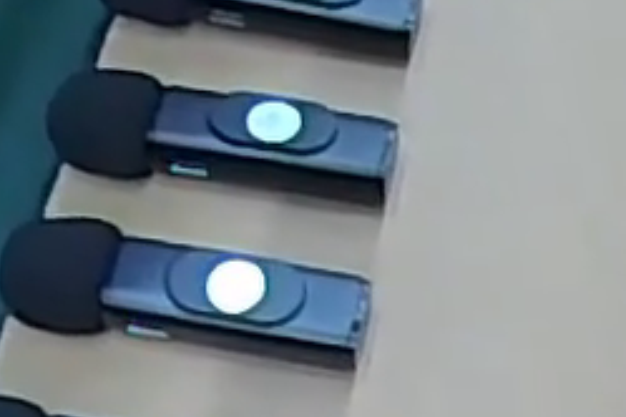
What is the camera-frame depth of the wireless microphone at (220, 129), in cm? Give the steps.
Edges: (45, 116), (394, 166)
Actual size across the view ~ 6.6 cm
Size in the image = sqrt((394 - 45)**2 + (166 - 116)**2) = 353 px
Focal length ~ 1530 px
Distance = focal length * actual size / size in the image = 1530 * 6.6 / 353 = 28.6 cm
